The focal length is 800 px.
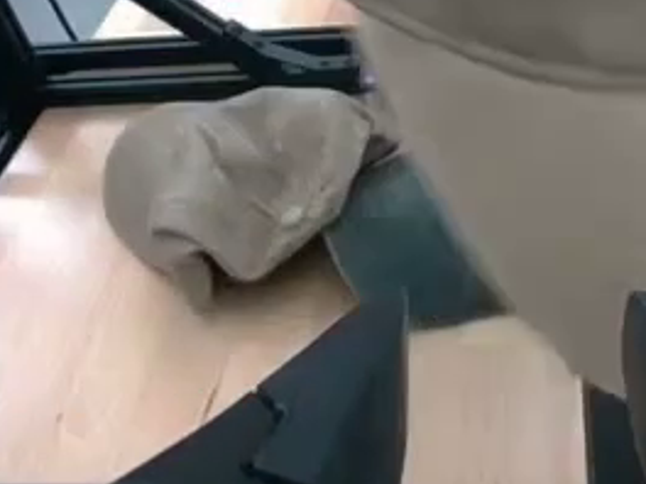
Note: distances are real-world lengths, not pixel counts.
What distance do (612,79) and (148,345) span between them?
0.420 m

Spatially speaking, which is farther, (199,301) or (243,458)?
(199,301)

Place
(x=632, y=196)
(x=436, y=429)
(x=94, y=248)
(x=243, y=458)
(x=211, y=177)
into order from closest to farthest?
(x=243, y=458) → (x=632, y=196) → (x=436, y=429) → (x=211, y=177) → (x=94, y=248)

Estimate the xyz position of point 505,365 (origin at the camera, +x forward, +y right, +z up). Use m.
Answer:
(0.438, 0.103, -0.069)

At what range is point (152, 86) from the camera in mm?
677

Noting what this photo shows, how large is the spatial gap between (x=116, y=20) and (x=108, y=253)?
0.307m

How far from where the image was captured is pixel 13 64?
68.2 centimetres

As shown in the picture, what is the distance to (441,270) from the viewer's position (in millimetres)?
465

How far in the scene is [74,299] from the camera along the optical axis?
54.9 cm

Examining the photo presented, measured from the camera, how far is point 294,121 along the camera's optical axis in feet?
1.707

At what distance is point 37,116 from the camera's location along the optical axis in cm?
71.2

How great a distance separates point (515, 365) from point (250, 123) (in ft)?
0.766

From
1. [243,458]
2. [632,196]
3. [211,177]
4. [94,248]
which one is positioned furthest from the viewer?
[94,248]

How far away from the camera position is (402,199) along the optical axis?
0.486 m

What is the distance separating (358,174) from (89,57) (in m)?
0.326

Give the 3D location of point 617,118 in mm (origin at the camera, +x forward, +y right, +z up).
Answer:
(127, 50, 21)

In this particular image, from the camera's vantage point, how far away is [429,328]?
1.531 ft

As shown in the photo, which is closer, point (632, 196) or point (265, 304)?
point (632, 196)

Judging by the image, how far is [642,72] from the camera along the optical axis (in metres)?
0.125

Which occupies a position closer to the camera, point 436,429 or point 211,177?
point 436,429

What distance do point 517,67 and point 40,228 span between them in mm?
533

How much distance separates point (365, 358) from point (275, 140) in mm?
450

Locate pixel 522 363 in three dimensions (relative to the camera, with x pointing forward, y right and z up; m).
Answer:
(0.437, 0.113, -0.068)
